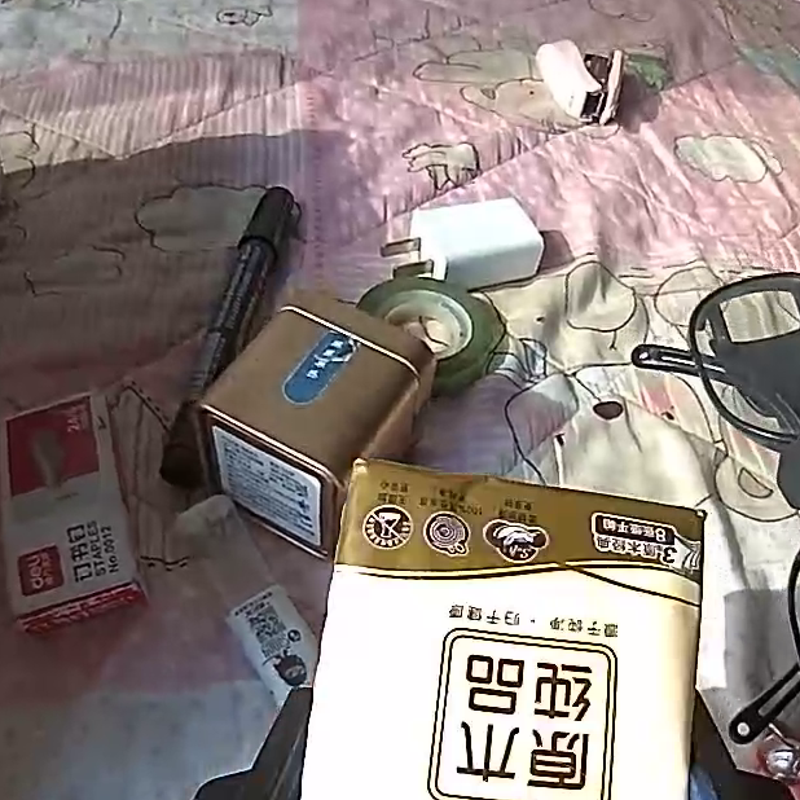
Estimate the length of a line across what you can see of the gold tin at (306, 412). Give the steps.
Physical size ~ 6.7 cm
Opposite edges: (241, 511), (370, 316)
Size in pixels = sqrt((370 - 241)**2 + (511 - 316)**2) = 234 px
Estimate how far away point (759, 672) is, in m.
0.23
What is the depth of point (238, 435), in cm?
19.5
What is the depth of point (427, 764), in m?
0.09
